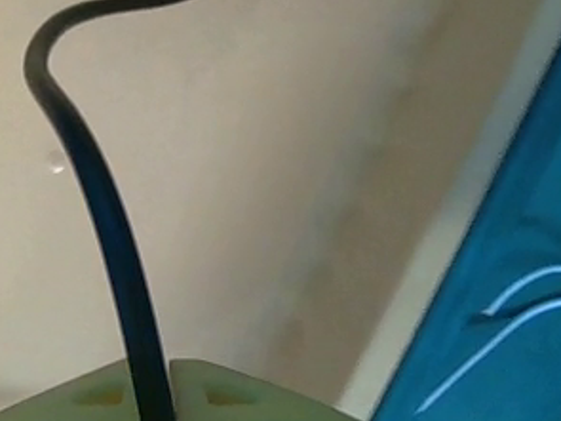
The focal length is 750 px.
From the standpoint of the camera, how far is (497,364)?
0.619 ft

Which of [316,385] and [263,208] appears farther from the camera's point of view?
[263,208]

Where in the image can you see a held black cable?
(120, 288)

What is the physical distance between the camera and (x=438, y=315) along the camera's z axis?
0.185 meters

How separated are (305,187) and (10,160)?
7.7cm

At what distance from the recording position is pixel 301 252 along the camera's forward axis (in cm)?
18.6

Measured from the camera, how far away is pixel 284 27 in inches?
7.09

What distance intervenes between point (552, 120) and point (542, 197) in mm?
17

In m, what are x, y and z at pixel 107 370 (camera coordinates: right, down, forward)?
(-0.020, 0.019, 0.087)

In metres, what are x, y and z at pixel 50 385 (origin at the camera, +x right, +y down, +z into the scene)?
(-0.061, 0.046, 0.196)

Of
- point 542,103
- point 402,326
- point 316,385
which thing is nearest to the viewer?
point 402,326

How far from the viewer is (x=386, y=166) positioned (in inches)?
6.68

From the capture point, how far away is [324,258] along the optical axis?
0.181 metres

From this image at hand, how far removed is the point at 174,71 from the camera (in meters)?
0.183

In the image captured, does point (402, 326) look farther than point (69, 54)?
No

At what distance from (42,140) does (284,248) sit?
0.222 ft

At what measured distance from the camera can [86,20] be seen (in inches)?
7.10

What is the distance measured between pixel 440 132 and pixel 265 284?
66 mm
